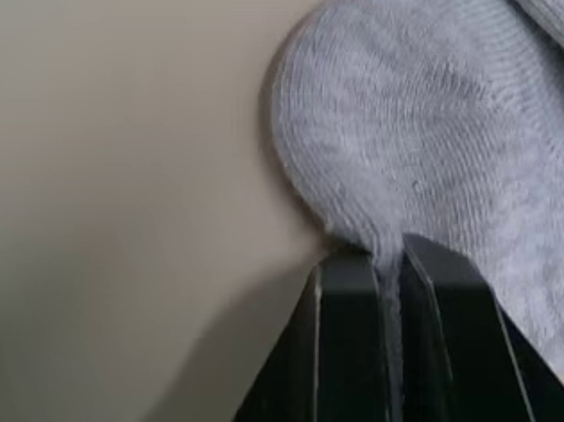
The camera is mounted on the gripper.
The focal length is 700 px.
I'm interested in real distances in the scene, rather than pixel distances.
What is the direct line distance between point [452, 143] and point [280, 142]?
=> ~2.6 centimeters
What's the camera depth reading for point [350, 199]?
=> ~9.8 centimeters
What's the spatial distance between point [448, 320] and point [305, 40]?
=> ~5.3 centimeters
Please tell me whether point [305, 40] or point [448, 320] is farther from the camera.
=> Point [305, 40]
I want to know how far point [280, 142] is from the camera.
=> ~10.2 centimeters
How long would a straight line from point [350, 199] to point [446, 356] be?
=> ~3.5 centimeters
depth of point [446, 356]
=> ~6.7 centimeters
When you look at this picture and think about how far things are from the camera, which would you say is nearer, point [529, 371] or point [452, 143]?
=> Point [529, 371]
